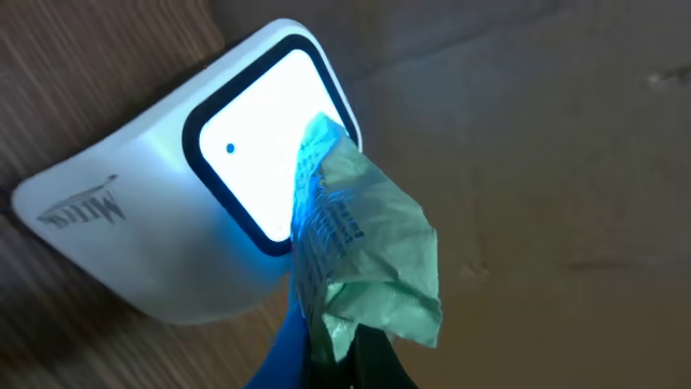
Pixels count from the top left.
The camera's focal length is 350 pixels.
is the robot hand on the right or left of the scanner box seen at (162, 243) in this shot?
right
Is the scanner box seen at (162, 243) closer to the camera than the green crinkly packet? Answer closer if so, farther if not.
farther
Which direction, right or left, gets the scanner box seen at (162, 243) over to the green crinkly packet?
right
